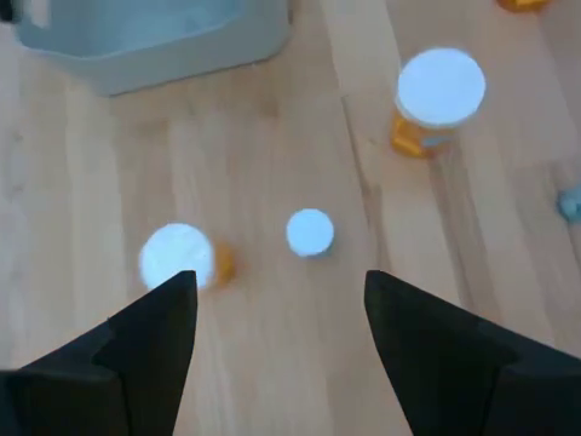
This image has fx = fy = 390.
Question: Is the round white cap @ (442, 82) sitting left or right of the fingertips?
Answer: right

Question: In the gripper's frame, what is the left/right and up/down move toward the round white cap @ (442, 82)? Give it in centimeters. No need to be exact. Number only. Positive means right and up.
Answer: (10, 5)

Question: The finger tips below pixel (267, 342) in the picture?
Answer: no

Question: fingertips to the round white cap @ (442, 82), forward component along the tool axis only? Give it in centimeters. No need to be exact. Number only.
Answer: 13

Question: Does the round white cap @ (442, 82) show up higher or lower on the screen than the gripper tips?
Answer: higher

